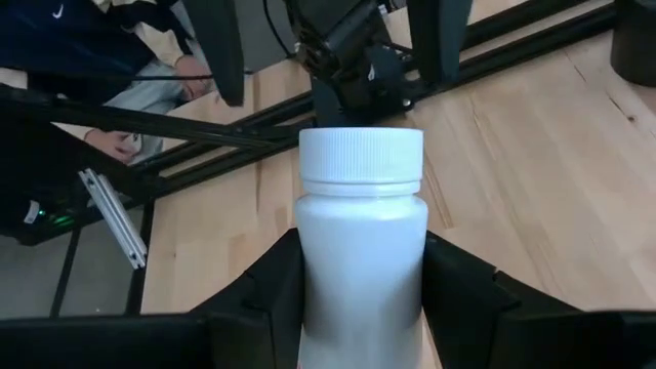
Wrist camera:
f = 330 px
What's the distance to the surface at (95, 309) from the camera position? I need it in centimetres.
47.5
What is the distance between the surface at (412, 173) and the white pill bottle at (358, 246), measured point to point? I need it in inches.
0.9
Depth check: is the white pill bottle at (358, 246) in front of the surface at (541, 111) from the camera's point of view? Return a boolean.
True
